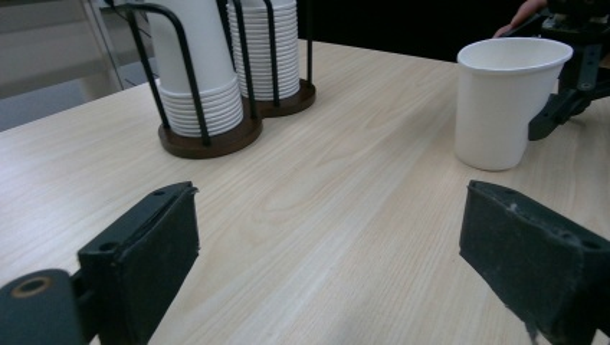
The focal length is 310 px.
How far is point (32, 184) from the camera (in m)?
0.265
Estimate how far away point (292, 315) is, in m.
0.169
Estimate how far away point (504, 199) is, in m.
0.079
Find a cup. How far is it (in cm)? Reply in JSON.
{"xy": [507, 76], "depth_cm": 22.3}
